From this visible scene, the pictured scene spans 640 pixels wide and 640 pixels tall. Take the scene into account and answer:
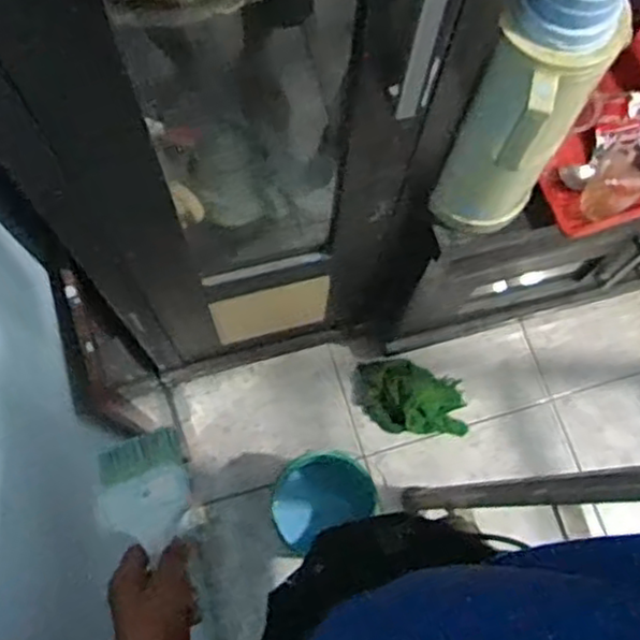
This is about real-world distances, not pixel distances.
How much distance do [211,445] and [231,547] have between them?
7.95 inches

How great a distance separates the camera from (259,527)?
146.4 cm

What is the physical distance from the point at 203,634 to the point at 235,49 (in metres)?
1.065

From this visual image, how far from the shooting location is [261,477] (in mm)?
1474

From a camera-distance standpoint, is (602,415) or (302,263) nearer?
(302,263)

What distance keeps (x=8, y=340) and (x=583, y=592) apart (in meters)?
0.533

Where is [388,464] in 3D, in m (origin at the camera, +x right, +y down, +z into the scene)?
(0.135, 0.286, 1.462)

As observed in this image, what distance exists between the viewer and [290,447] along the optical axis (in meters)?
1.474

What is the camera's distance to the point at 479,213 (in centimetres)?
90.9

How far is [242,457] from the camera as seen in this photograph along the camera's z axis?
147.7 centimetres

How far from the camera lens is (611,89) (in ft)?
3.195

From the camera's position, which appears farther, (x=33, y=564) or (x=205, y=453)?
(x=205, y=453)

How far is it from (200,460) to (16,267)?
0.785 m

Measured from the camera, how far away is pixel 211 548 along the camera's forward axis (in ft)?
4.719

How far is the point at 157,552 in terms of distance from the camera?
0.605 m

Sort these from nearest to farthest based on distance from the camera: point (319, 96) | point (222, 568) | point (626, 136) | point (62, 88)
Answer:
point (62, 88) < point (319, 96) < point (626, 136) < point (222, 568)

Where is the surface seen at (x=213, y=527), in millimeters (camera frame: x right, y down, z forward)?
(-209, 407, 1446)

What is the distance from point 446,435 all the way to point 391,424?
0.111 m

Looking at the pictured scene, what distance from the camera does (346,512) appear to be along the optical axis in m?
1.293

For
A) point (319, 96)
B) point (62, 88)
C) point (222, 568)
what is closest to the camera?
point (62, 88)

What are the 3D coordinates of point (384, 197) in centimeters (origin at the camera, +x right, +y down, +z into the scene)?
(8.2, -15.5, 92.8)

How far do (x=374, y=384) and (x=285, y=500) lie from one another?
31.9cm

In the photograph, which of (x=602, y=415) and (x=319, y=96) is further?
(x=602, y=415)
